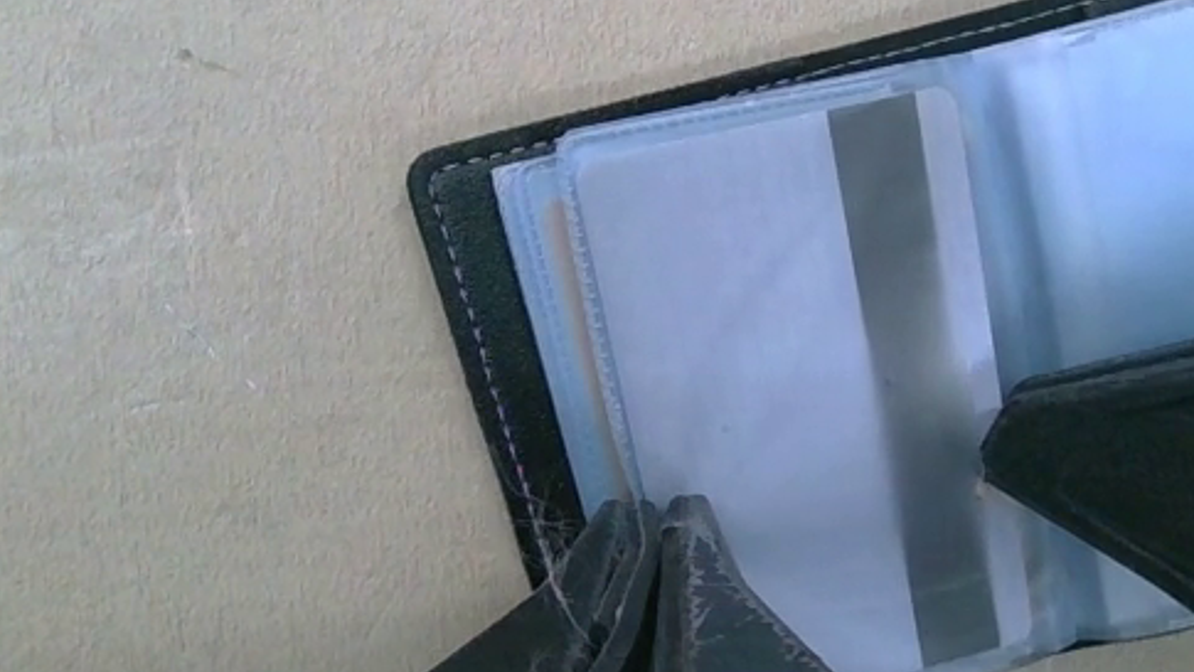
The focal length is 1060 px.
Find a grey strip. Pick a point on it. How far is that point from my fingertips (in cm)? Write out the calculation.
Where the fingertips would meet: pixel (661, 524), depth ≈ 14.8 cm
Grey strip: pixel (880, 144), depth ≈ 14.5 cm
Ahead = object depth - fingertip depth = 14.5 - 14.8 = -0.3 cm
Right of the fingertips ≈ 3.0 cm
Down from the fingertips ≈ -5.2 cm
Total distance = √(ahead² + right² + down²) = √((-0.3)² + 3.0² + (-5.2)²) = 6.0 cm
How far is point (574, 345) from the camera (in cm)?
14.6
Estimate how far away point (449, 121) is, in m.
0.150
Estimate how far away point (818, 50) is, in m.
0.161
